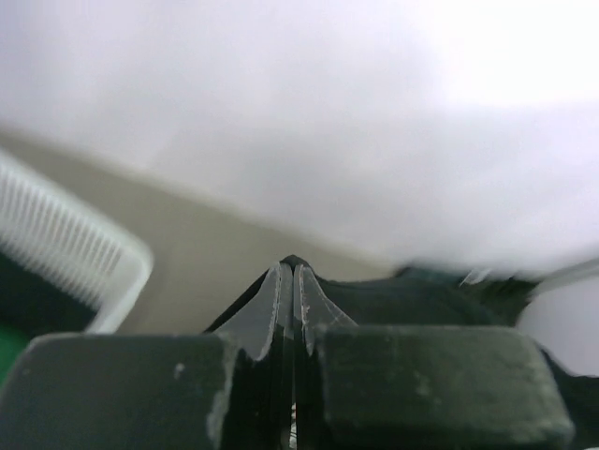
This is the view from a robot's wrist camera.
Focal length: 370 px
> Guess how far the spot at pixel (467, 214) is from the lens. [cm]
Approximately 67.3 cm.
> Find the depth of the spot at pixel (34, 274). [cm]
Approximately 49.5 cm.
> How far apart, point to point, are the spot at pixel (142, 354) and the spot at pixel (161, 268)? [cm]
Approximately 63.5 cm.
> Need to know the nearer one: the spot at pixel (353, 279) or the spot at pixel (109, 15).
The spot at pixel (109, 15).
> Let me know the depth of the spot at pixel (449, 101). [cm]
Approximately 47.4 cm.
